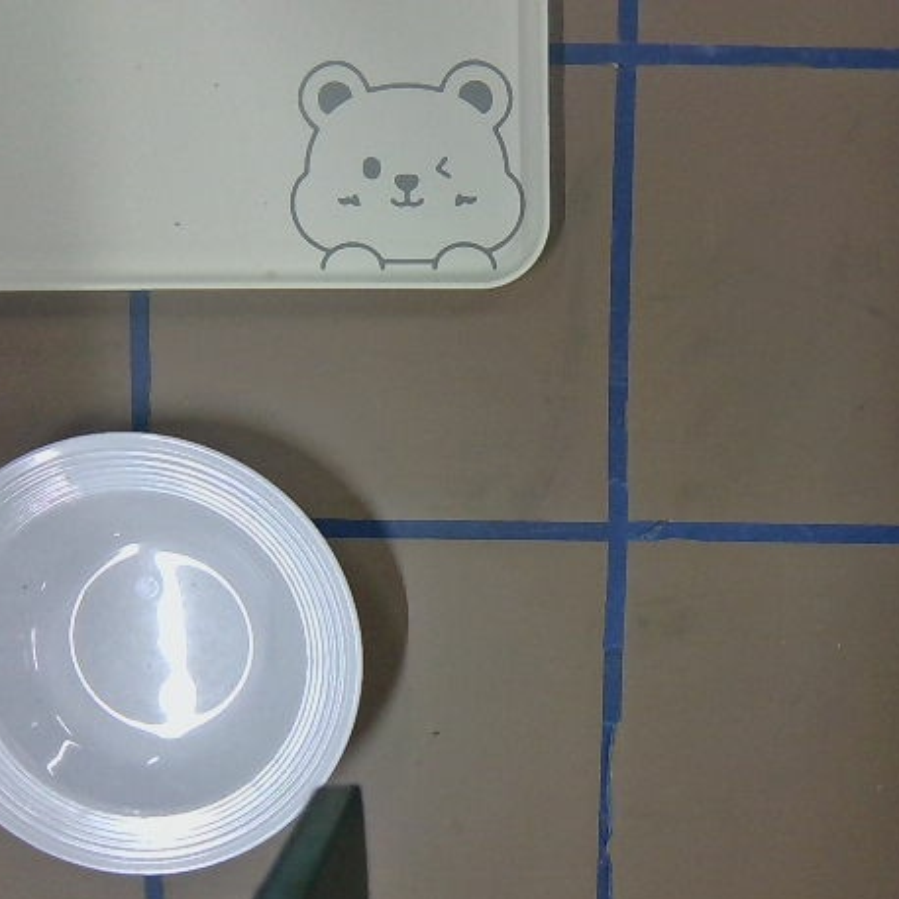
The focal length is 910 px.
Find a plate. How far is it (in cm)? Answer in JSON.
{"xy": [148, 627], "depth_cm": 47.6}
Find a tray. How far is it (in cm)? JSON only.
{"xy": [130, 142], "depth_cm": 45.1}
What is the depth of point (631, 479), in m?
0.47
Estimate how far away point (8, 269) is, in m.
0.46
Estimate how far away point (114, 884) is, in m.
0.50
